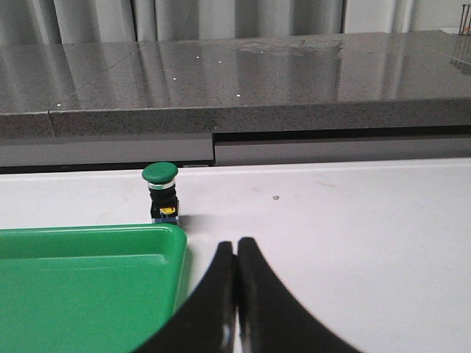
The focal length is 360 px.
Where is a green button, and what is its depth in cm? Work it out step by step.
Pixel: (160, 172)
Edge pixels: (142, 172), (176, 172)
Span in pixels = 176 - 142 = 34 px
Physical span ≈ 3.7 cm
Depth = focal length * physical span / span in pixels = 360 * 3.7 / 34 = 39.2 cm
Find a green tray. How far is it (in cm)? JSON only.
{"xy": [87, 290], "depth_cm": 34.8}
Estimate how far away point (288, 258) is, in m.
0.377
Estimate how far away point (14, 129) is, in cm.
52.6
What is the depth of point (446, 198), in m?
0.462
